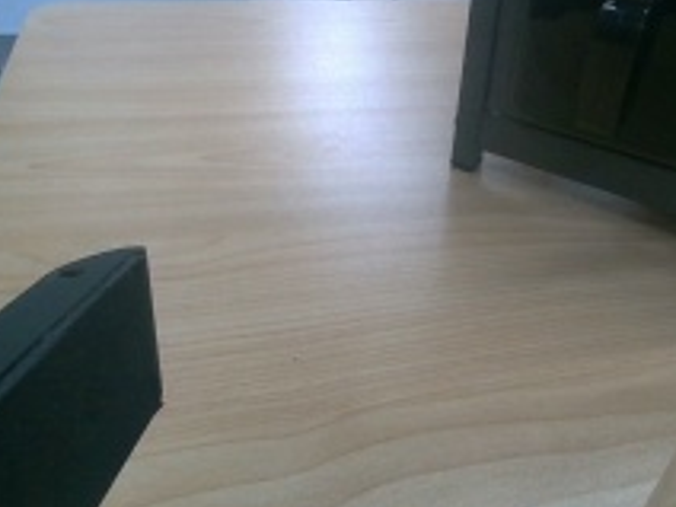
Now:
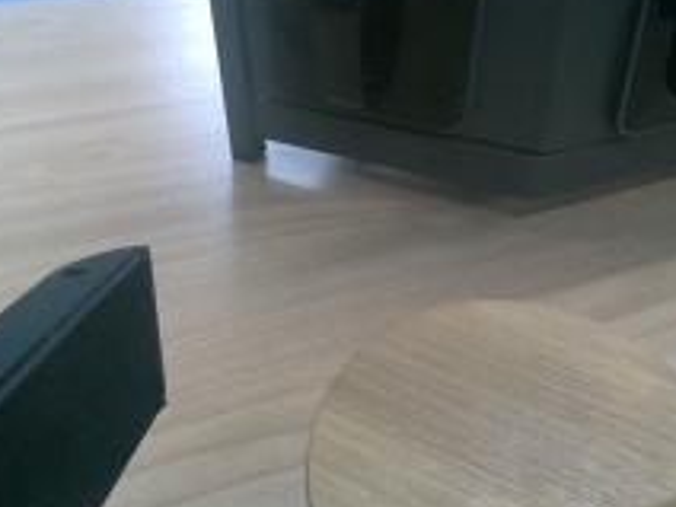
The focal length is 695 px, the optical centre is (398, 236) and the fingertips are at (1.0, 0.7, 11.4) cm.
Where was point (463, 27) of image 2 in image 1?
out of view
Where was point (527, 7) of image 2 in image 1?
out of view
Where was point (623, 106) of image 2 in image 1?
out of view
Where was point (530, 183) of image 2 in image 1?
out of view
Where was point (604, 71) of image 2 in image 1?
out of view
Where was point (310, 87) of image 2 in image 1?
[558, 110]
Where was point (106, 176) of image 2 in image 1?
[338, 169]
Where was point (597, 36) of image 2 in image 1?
out of view
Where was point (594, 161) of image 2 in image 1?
out of view
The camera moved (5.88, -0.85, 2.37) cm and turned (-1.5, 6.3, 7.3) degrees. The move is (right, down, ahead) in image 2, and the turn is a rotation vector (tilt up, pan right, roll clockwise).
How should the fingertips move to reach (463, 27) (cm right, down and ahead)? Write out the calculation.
In image 1: out of view, so can't triangulate
Estimated depth: about 23.7 cm
Right of the camera = (x - centre x) * depth / focal length = (463 - 398) * 23.7 / 695 = 2.2 cm
Down from the camera = (y - centre y) * depth / focal length = (27 - 236) * 23.7 / 695 = -7.1 cm
Offset = (right, down, depth) - fingertips = (2.2, -7.1, 23.7) - (1.0, 0.7, 11.4) = (1.2, -7.8, 12.3) cm
Is that point where the fingertips would close? no
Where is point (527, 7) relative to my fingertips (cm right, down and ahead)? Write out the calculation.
In image 1: out of view, so can't triangulate
Estimated depth: about 22.9 cm
Right of the camera = (x - centre x) * depth / focal length = (527 - 398) * 22.9 / 695 = 4.3 cm
Down from the camera = (y - centre y) * depth / focal length = (7 - 236) * 22.9 / 695 = -7.5 cm
Offset = (right, down, depth) - fingertips = (4.3, -7.5, 22.9) - (1.0, 0.7, 11.4) = (3.3, -8.2, 11.5) cm
Is that point where the fingertips would close? no
